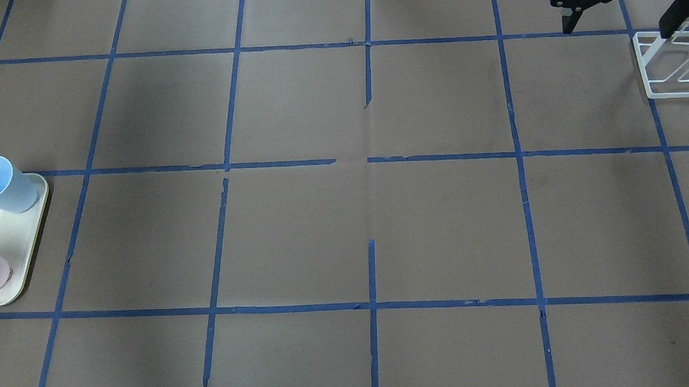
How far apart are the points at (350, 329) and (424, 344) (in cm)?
10.8
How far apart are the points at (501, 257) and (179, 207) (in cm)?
52.0
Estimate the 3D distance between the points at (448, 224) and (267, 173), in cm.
30.7
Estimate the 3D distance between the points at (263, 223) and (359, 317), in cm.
21.4
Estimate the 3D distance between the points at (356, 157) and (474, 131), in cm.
20.6
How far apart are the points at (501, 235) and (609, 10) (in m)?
0.49
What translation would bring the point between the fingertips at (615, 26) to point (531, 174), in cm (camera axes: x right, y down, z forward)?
3.3, 14.7, 34.9
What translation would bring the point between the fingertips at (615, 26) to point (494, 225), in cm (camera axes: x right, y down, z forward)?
-3.7, 22.6, 31.6
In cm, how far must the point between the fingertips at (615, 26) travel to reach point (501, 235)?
39.3
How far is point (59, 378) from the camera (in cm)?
76.7
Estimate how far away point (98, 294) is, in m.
0.81
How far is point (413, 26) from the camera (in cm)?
99.1
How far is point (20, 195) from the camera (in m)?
0.84
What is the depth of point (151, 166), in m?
0.90
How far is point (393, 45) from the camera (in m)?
0.98
